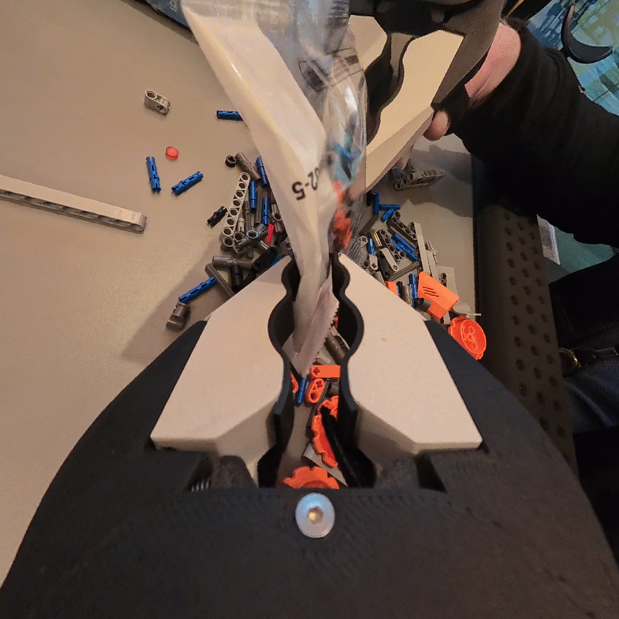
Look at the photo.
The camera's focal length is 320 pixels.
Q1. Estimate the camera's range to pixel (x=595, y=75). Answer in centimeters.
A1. Close to 332.2 centimeters.

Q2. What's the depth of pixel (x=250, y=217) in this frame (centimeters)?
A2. Estimated at 22.1 centimeters.

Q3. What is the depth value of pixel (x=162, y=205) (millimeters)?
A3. 201 millimeters.

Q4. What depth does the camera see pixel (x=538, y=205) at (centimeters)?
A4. Estimated at 35.9 centimeters.

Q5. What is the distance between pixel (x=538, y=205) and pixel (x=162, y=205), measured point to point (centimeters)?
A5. My estimate is 39.4 centimeters.

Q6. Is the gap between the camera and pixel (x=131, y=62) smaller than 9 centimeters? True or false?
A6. false

